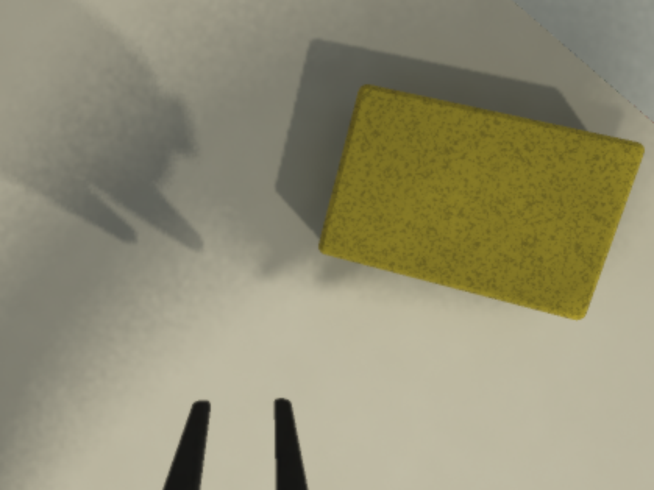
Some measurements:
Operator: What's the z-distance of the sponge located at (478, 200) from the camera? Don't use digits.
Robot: seventeen centimetres
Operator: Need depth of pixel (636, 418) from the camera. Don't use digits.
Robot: twenty centimetres
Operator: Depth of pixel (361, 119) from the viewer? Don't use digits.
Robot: seventeen centimetres
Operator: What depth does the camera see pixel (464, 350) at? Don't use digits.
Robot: twenty centimetres
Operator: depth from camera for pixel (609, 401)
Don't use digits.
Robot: twenty centimetres
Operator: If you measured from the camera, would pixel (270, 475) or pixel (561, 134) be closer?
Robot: pixel (561, 134)
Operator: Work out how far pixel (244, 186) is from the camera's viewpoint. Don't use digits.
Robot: twenty centimetres
